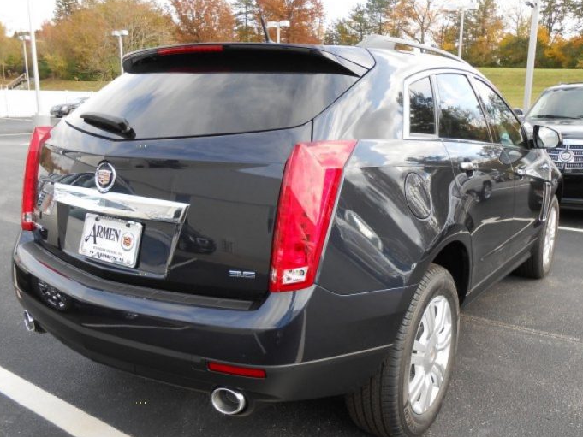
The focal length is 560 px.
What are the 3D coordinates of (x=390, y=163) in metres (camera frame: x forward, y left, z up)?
(2.16, -0.39, 0.21)

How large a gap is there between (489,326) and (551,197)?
1.46 m

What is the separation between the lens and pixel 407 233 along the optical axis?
7.13 ft

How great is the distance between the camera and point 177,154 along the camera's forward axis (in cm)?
207

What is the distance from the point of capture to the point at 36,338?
11.5 feet

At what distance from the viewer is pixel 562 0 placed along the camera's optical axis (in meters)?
65.5

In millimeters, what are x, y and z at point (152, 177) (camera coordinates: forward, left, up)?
(2076, 512, 151)

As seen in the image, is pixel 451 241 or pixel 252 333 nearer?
pixel 252 333

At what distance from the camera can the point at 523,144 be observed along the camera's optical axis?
3895 millimetres

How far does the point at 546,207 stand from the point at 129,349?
11.4ft

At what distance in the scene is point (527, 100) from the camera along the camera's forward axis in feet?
57.0

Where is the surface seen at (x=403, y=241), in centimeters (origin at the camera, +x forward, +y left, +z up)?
(215, -44, -9)

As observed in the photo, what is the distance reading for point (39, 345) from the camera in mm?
3398

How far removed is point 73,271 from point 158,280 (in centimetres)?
49

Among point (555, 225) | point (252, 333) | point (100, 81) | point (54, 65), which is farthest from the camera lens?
point (54, 65)

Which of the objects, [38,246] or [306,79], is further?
[38,246]

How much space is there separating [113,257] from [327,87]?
3.45 feet

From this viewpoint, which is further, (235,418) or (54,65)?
(54,65)

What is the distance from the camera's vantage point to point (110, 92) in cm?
263

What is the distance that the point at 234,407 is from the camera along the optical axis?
79.7 inches

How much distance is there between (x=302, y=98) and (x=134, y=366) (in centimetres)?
119

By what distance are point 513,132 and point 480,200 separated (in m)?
1.15

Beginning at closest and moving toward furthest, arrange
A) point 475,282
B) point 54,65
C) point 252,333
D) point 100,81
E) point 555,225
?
point 252,333, point 475,282, point 555,225, point 100,81, point 54,65
